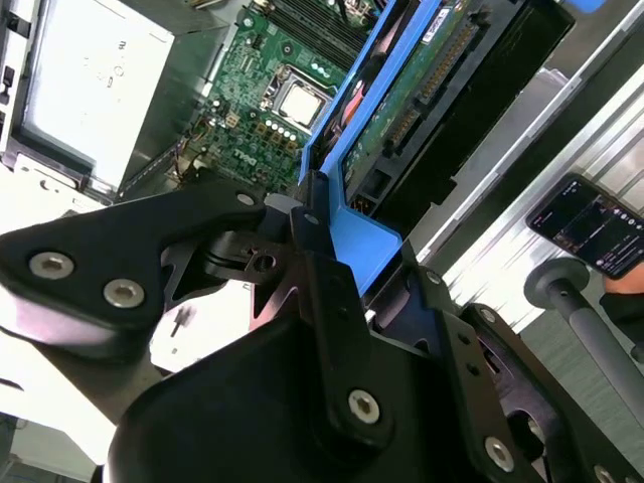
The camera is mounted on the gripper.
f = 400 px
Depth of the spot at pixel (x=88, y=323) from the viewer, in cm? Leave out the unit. 6.1
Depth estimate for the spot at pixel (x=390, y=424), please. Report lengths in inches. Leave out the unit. 2.6
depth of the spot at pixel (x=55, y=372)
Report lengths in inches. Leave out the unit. 2.5
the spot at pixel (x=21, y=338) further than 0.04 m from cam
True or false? true
